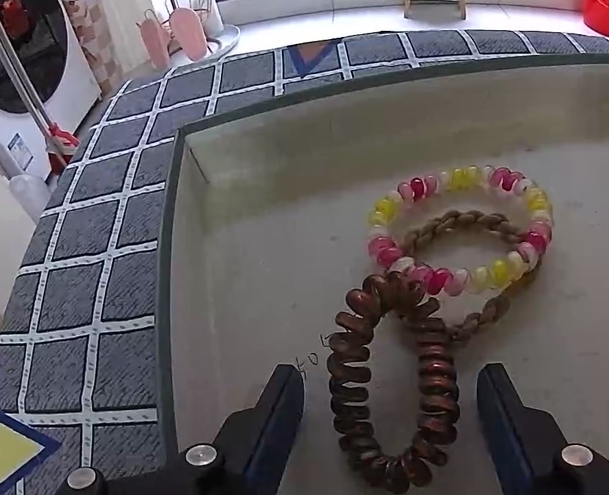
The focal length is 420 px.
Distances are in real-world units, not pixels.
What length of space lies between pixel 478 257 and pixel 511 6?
1936 mm

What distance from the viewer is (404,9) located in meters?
1.520

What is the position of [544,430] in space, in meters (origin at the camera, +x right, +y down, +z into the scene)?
(0.051, 0.040, 0.075)

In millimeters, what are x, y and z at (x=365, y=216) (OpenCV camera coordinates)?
(25, -13, 171)

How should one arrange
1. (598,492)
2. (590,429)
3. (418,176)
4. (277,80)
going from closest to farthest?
(598,492) → (590,429) → (418,176) → (277,80)

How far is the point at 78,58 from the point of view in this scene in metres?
1.359

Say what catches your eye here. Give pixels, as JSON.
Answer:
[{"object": "brown coil tie", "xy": [394, 385]}]

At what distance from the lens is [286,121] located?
186 mm

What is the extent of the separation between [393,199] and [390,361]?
0.200 ft

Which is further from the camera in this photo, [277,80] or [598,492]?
[277,80]

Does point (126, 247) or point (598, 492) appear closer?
point (598, 492)

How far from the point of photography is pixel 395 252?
139 mm

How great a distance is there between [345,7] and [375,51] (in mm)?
1681

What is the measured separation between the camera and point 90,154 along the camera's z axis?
25.0 cm

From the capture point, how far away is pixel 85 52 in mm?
1402

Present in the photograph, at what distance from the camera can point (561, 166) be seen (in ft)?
0.551

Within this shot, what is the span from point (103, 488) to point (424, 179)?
0.501ft

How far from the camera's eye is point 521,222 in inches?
5.58
